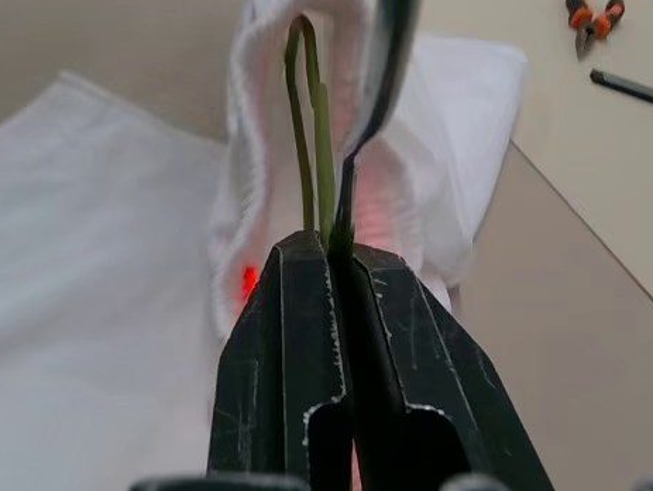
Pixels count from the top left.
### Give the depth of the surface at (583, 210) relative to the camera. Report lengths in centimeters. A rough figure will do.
Close to 34 cm.

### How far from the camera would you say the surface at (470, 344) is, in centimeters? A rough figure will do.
I'd say 7 cm.

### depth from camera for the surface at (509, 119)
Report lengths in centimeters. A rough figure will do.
35 cm.

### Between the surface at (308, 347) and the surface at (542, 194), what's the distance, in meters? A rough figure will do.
Best guess: 0.32 m.

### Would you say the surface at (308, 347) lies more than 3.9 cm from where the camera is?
Yes.

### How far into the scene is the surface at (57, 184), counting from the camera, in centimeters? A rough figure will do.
Its depth is about 26 cm.

